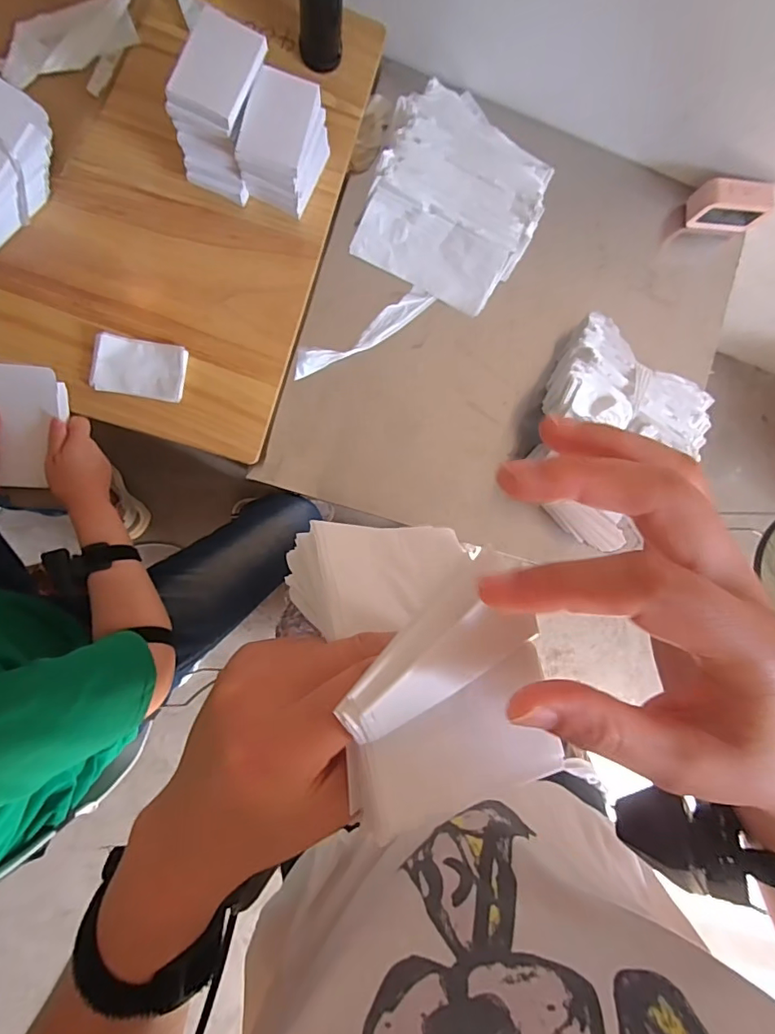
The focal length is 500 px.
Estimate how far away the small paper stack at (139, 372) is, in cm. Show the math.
Endpoints: (91, 360), (186, 376)
True size ≈ 14.6 cm
Size in the image = √((186 − 91)² + (376 − 360)²) = 96 px
Depth = focal length × true size ÷ size in the image = 500 × 14.6 ÷ 96 = 76.0 cm
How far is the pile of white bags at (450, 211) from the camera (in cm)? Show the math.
Endpoints: (472, 97), (388, 274)
True size ≈ 34.7 cm
Size in the image = √((472 − 388)² + (274 − 97)²) = 196 px
Depth = focal length × true size ÷ size in the image = 500 × 34.7 ÷ 196 = 88.5 cm
